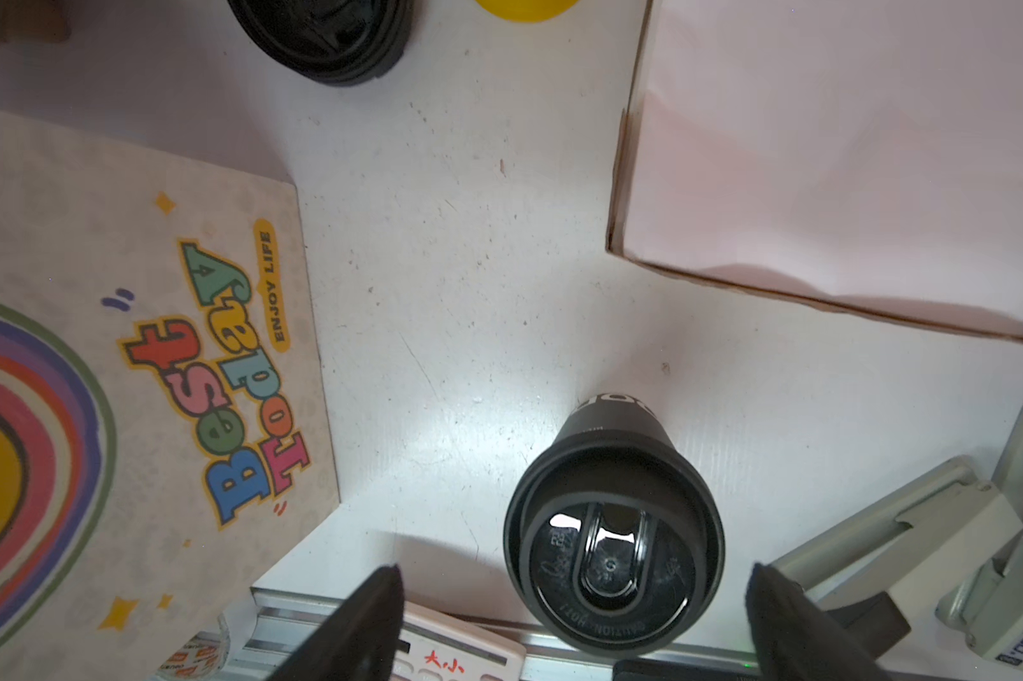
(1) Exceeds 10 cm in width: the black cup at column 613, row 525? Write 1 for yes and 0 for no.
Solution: 0
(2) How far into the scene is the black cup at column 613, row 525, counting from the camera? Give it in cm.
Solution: Approx. 16.0 cm
